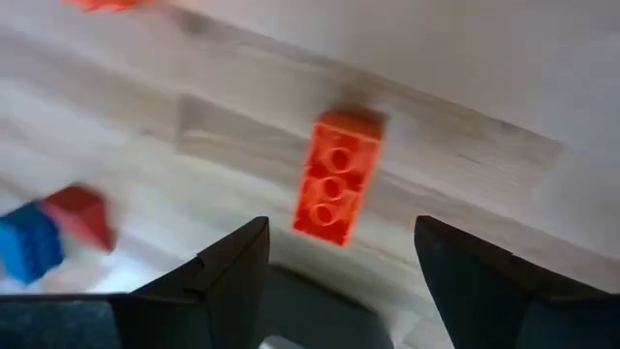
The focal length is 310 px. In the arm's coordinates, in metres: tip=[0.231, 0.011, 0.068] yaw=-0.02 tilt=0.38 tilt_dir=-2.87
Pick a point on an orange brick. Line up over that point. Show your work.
Orange brick: at (334, 179)
Going straight down, the gripper lands at: (367, 182)
Error right in the picture: about -0.015 m
Error up in the picture: about 0.000 m
Picture right, in the arm's axes = (cos(yaw), sin(yaw)) = (cos(-0.02), sin(-0.02)) = (1.000, -0.020)
Picture up, in the arm's axes = (-sin(yaw), cos(yaw)) = (0.020, 1.000)
Move = error right * picture right + error up * picture up = -0.015 * (1.000, -0.020) + 0.000 * (0.020, 1.000) = (-0.015, 0.000) m
Goal = tip + move = (0.231, 0.011) + (-0.015, 0.000) = (0.216, 0.011) m
Length of the move = sqrt((-0.015)^2 + 0.000^2) = 0.015 m
Already lined up (within 0.02 m)? 0.015 < 0.02, so yes
